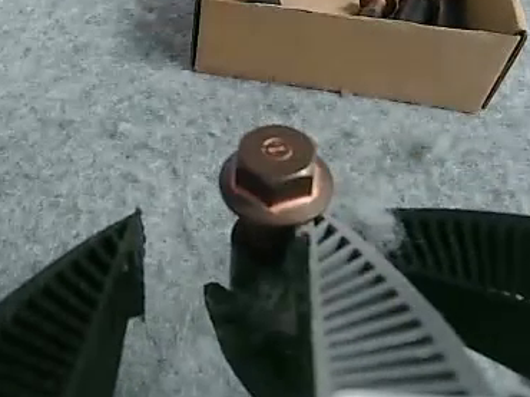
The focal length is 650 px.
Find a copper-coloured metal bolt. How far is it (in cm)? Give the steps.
Pixel: (274, 181)
Opposite edges: (229, 206), (315, 155)
Size in pixels = √((315 − 229)² + (206 − 155)²) = 100 px
True size ≈ 1.9 cm
Distance from the camera = focal length × true size / size in pixels = 650 × 1.9 / 100 = 12.3 cm
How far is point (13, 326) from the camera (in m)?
0.10
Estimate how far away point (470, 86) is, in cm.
33.8
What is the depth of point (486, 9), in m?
0.36
